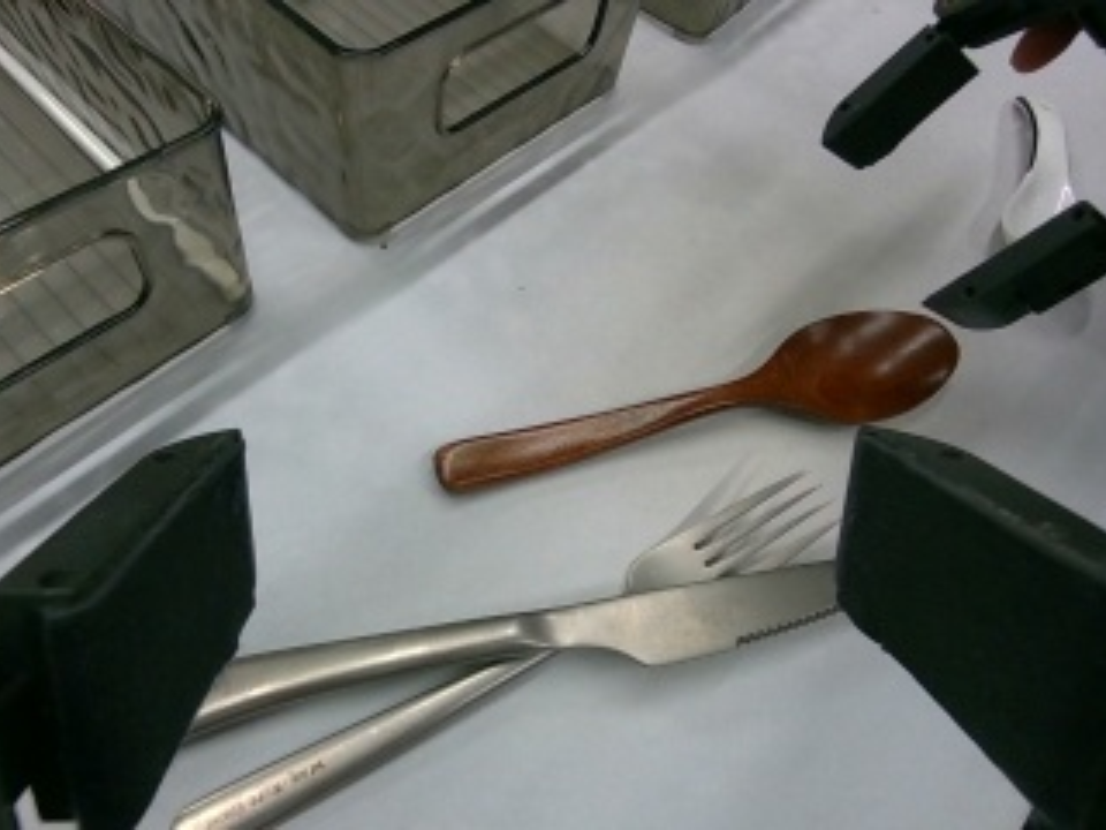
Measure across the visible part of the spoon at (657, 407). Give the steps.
Physical size ≈ 17.6 cm
Edges: (436, 452), (954, 348)
Size in the image = √((954 − 436)² + (452 − 348)²) = 528 px
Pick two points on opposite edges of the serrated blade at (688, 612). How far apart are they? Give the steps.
Physical size ≈ 1.7 cm
Edges: (684, 589), (696, 654)
Size in the image = √((696 − 684)² + (654 − 589)²) = 66 px
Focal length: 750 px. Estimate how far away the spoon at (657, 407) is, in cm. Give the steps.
Distance = focal length × physical size ÷ size in the image = 750 × 17.6 ÷ 528 = 25.0 cm
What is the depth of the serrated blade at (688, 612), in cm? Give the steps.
Distance = focal length × physical size ÷ size in the image = 750 × 1.7 ÷ 66 = 19.3 cm
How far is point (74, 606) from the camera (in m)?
0.063
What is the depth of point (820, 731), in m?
0.203
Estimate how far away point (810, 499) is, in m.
0.238
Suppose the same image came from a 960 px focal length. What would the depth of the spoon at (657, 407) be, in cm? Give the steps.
Distance = focal length × physical size ÷ size in the image = 960 × 17.6 ÷ 528 = 32.0 cm
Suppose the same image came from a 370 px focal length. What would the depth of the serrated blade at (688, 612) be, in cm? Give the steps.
Distance = focal length × physical size ÷ size in the image = 370 × 1.7 ÷ 66 = 9.5 cm
